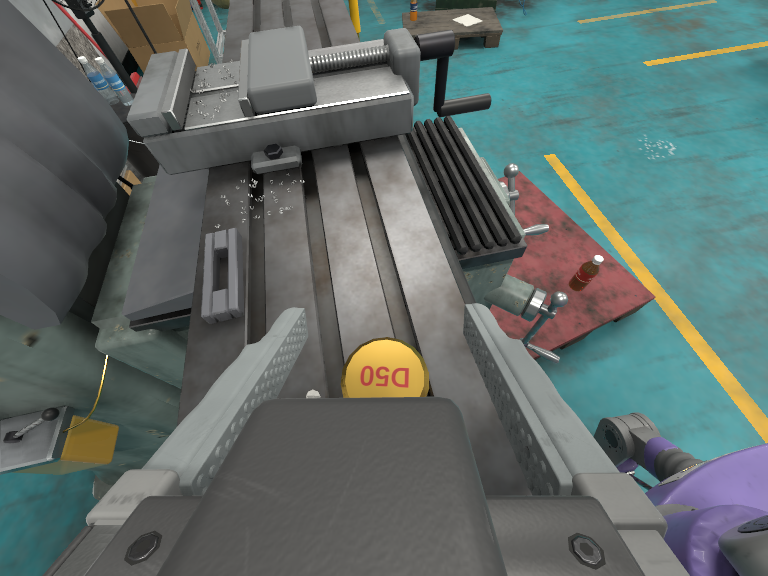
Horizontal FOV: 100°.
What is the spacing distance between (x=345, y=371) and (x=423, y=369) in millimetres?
44

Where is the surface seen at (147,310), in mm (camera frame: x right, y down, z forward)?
(-323, 31, 442)

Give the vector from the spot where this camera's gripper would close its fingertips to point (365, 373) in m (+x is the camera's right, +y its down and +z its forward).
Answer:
(-0.011, 0.031, 0.013)

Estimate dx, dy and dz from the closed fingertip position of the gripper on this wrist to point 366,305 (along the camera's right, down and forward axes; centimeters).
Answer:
(-1.6, -0.1, 12.8)

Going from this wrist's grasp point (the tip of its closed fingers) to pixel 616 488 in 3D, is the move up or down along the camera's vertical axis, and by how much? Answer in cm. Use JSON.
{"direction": "down", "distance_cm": 2.4}

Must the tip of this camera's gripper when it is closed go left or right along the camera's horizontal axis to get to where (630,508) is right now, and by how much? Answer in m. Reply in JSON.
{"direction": "right", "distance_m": 0.047}

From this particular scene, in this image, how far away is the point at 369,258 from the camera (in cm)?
32.4

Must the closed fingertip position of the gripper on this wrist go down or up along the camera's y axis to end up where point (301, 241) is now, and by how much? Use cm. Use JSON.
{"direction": "up", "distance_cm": 6.6}

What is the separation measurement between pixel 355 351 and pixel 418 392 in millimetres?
43

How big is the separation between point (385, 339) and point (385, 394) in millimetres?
32

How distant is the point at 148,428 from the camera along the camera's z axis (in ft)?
2.45

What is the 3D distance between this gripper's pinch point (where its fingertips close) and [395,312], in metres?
0.14

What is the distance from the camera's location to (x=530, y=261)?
1.45m

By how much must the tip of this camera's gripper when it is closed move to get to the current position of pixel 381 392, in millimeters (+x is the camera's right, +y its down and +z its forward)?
(-2, 40, 7)

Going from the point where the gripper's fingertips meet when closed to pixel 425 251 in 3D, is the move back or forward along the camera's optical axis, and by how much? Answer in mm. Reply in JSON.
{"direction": "forward", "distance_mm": 157}

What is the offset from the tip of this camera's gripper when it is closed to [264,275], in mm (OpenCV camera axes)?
(-119, -29, 153)

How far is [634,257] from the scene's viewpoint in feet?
5.22

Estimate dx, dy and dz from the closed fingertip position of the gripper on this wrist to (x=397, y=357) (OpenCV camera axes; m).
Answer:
(0.007, 0.023, 0.017)

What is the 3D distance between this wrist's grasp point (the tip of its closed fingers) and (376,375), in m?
0.03

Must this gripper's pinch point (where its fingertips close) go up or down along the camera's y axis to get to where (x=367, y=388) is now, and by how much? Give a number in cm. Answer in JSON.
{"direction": "down", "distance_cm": 3.8}
